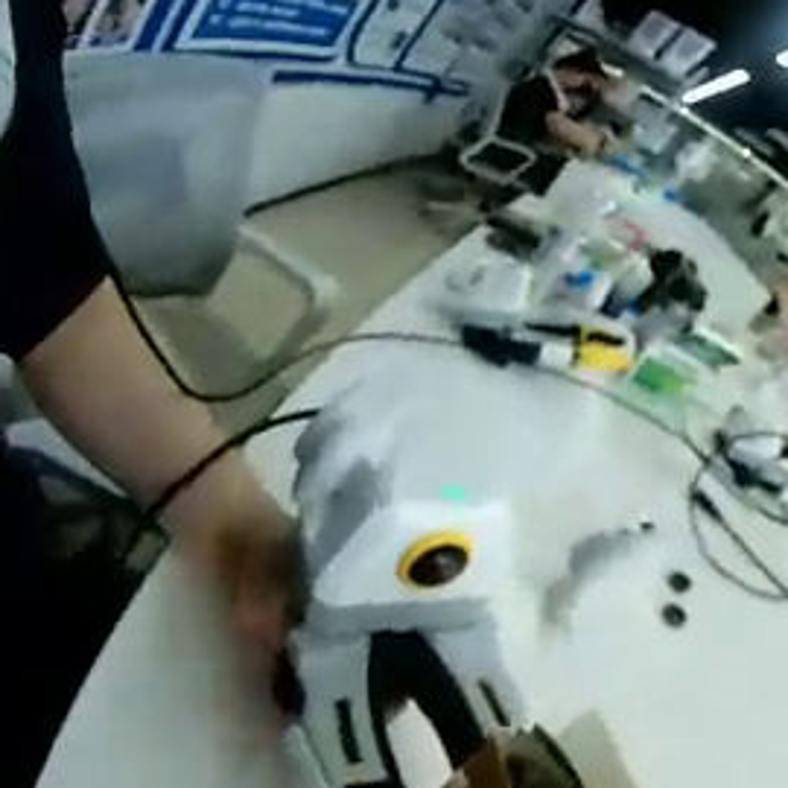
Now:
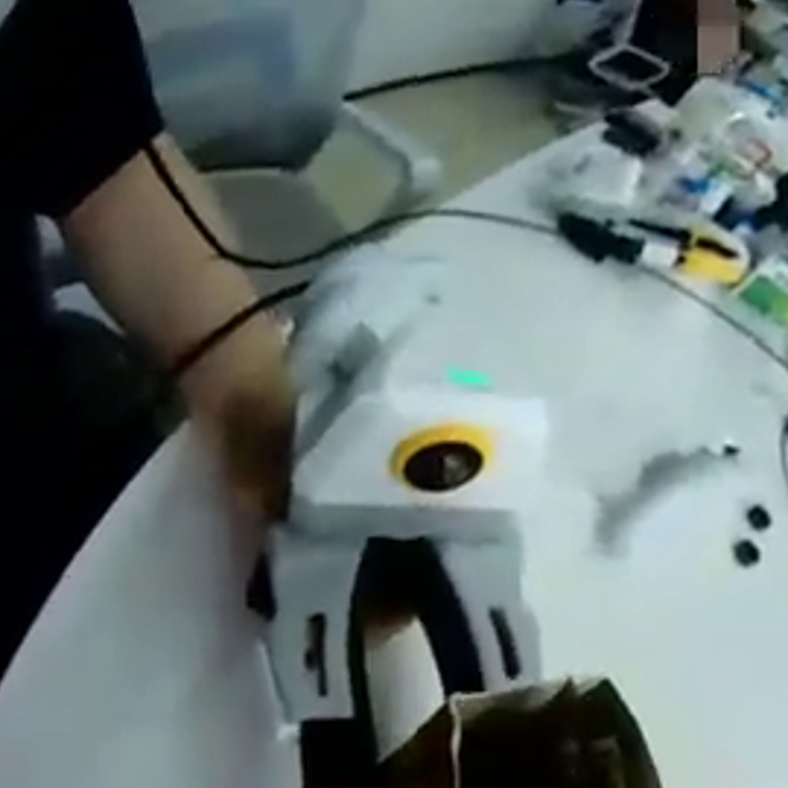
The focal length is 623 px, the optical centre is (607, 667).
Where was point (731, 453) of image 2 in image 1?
[647, 528]
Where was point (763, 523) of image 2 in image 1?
[684, 587]
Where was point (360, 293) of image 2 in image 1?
[356, 429]
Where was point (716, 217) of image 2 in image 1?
[602, 309]
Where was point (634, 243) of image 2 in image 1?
[532, 346]
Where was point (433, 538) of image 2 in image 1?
[424, 628]
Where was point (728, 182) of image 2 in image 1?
[608, 272]
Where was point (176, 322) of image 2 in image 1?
[155, 458]
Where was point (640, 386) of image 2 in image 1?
[558, 479]
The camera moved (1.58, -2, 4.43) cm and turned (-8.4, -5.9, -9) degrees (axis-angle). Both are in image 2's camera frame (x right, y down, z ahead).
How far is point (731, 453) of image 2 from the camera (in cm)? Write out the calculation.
Same point in image 1: (647, 528)
Lens distortion: too large to triangulate
Estimated depth ≈ 40.8 cm
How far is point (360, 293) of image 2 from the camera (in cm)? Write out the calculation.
Same point in image 1: (356, 429)
Lens distortion: too large to triangulate
Estimated depth ≈ 13.5 cm
